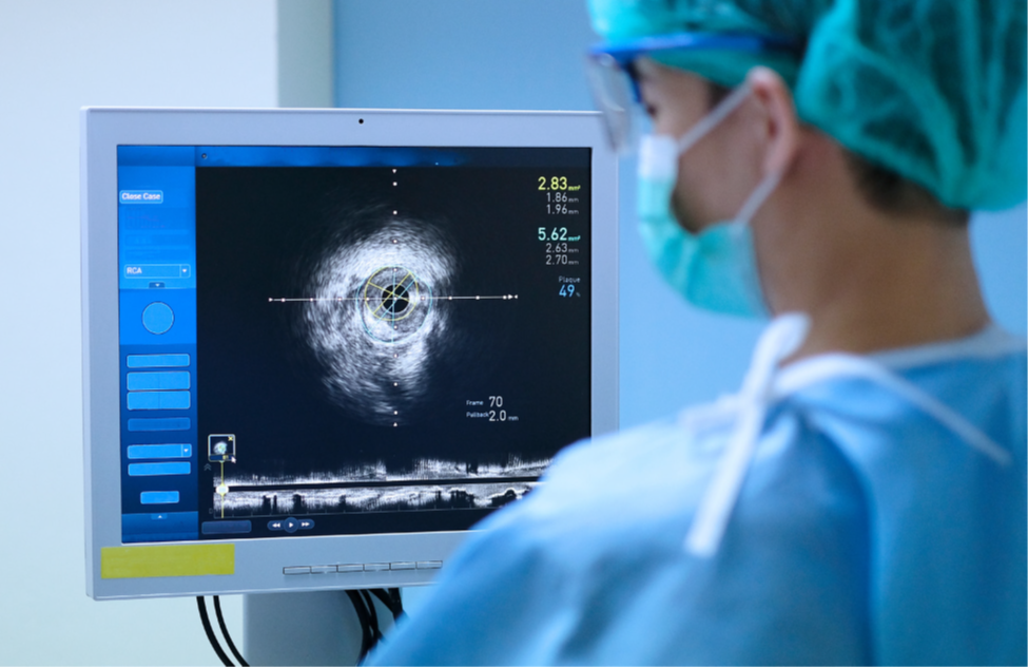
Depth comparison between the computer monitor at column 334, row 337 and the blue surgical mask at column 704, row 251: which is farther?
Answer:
computer monitor
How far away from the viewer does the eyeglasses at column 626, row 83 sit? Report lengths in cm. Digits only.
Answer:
74.3
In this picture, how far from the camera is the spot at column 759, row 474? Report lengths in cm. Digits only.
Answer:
65.9
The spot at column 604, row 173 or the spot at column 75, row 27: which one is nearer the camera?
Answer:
spot at column 604, row 173
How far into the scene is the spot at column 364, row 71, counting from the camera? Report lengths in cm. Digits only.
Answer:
150.2
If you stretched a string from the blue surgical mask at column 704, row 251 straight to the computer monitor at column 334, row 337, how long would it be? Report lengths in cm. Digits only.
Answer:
45.6
